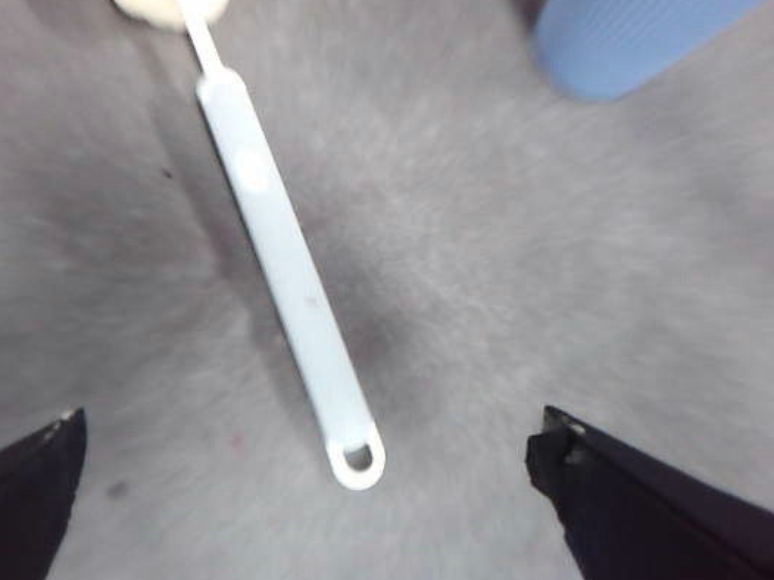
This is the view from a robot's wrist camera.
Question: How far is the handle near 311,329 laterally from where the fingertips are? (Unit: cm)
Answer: 0.2cm to the left

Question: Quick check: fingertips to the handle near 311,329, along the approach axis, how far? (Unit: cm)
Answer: 11.8cm

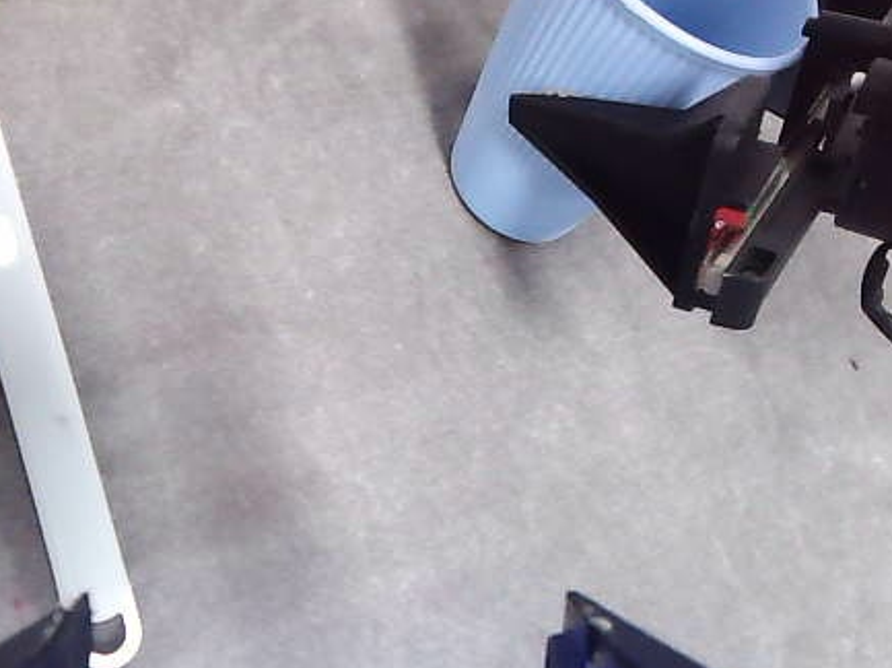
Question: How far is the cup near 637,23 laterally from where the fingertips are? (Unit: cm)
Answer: 8.2cm to the right

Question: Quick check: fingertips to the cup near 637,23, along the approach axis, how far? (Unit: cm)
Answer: 16.9cm

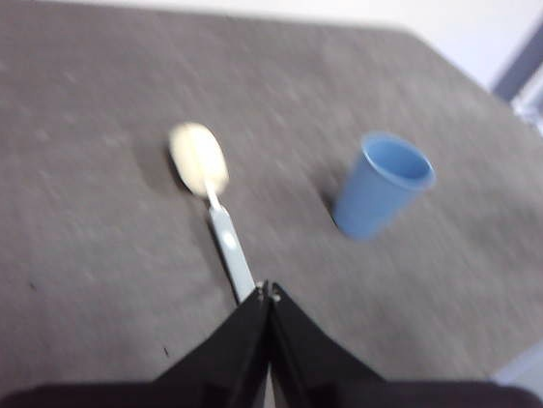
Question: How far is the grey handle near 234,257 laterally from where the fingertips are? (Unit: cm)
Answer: 3.4cm to the left

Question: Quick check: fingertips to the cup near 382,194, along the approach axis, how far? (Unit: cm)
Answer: 32.8cm

